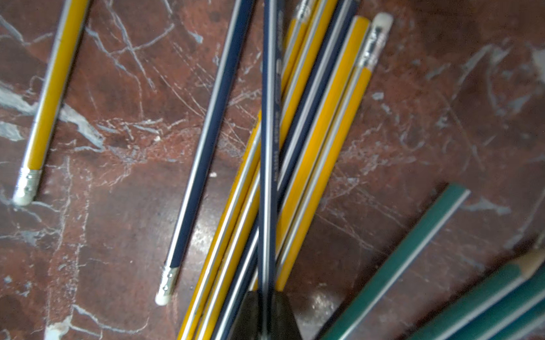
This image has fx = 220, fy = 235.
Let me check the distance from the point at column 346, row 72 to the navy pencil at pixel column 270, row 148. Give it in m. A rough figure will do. About 0.04 metres
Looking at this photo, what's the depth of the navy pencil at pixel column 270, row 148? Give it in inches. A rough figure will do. About 3 inches
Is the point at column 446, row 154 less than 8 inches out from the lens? Yes
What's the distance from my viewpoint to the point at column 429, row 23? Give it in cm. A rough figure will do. About 9 centimetres
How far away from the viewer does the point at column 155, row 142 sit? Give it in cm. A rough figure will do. About 10 centimetres
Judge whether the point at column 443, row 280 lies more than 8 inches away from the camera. No
